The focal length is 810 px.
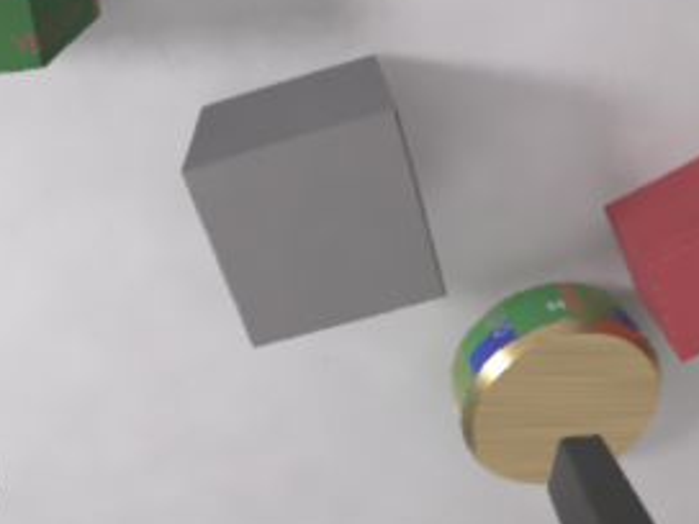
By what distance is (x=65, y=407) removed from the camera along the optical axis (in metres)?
0.34

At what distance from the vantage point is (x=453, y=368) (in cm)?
33.0

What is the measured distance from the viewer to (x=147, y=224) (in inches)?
11.73

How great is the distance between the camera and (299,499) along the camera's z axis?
37.1 centimetres

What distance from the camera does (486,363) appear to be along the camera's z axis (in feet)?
0.99

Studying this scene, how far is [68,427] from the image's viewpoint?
1.125 ft

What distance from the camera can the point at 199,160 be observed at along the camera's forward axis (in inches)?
8.95

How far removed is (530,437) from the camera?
31.5 centimetres
